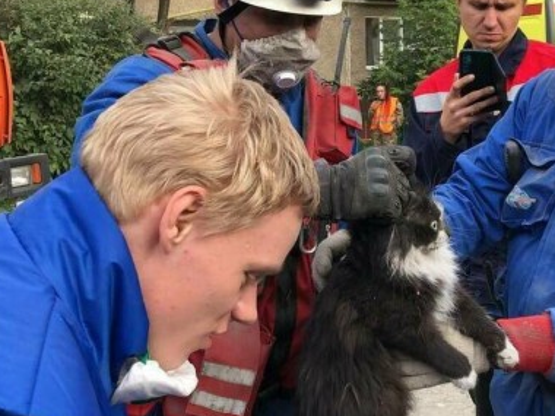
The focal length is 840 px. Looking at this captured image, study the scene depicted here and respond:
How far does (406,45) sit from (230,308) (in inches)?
933

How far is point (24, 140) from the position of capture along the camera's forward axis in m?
14.6

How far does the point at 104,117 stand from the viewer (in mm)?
1429

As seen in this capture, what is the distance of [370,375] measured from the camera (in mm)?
2042

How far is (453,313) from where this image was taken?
83.1 inches

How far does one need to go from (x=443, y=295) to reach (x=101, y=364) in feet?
3.56

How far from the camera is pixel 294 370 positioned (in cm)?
234

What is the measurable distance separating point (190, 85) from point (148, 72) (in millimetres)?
847

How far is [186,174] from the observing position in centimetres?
129

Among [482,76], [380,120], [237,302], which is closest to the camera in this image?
[237,302]

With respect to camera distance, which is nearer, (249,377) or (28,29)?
(249,377)

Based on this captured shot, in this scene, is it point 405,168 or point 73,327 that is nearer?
point 73,327

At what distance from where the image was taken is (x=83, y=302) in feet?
4.08

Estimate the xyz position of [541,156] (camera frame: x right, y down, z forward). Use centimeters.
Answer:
(75, -15, 236)

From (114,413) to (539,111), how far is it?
5.25 ft

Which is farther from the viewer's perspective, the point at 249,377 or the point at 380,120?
the point at 380,120

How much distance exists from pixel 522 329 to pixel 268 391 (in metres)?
0.73

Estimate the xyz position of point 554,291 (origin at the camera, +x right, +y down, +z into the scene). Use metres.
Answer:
(0.73, 0.22, 2.18)

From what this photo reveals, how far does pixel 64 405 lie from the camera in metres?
1.11

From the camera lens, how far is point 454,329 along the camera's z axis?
2.08 metres

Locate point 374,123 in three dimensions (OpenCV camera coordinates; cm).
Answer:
(216, -188, 1859)

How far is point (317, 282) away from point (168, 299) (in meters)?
0.89

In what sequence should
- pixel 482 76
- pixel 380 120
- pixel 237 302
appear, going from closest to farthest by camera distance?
pixel 237 302
pixel 482 76
pixel 380 120
